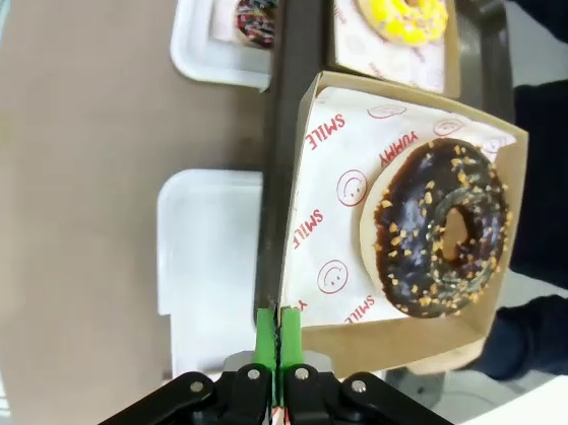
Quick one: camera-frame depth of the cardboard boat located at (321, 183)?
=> I'd say 163mm.
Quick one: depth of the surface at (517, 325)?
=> I'd say 337mm.
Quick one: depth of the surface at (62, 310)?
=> I'd say 411mm.
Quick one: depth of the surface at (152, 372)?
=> I'd say 458mm.
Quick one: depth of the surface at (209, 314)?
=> I'd say 472mm.
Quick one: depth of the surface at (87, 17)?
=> I'd say 384mm.
